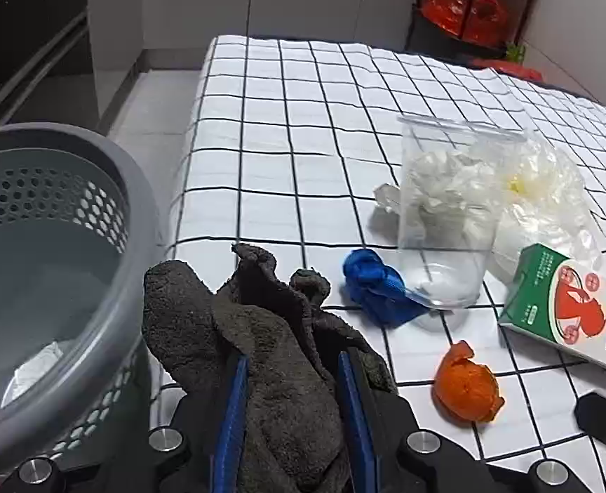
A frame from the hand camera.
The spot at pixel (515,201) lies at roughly 10.5 inches from the camera.
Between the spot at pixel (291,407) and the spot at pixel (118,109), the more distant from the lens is the spot at pixel (118,109).
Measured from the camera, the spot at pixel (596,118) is 21.4 inches away.
